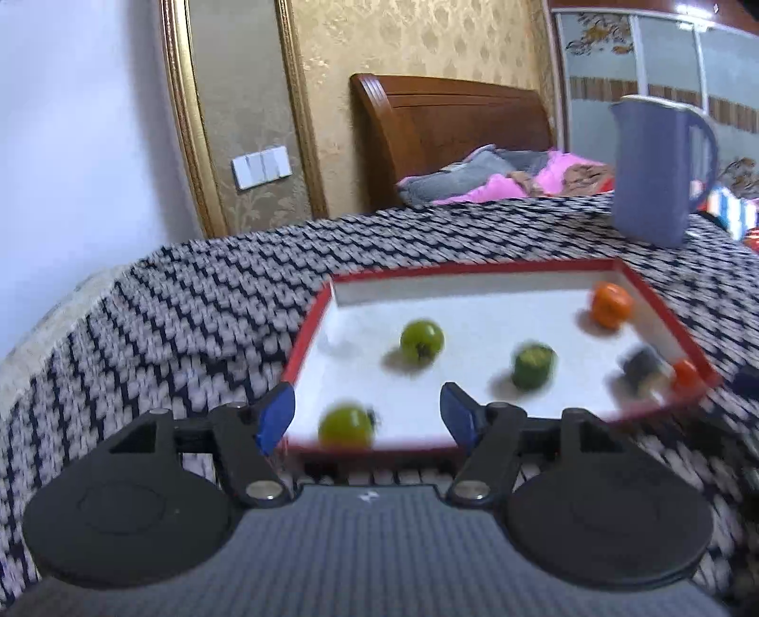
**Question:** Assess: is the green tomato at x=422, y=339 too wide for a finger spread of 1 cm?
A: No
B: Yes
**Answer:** B

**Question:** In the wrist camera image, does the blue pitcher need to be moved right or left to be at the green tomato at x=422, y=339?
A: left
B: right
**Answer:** A

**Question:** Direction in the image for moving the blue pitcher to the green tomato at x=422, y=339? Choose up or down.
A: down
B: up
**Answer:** A

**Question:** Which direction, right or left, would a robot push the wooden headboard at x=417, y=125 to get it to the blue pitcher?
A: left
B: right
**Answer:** B

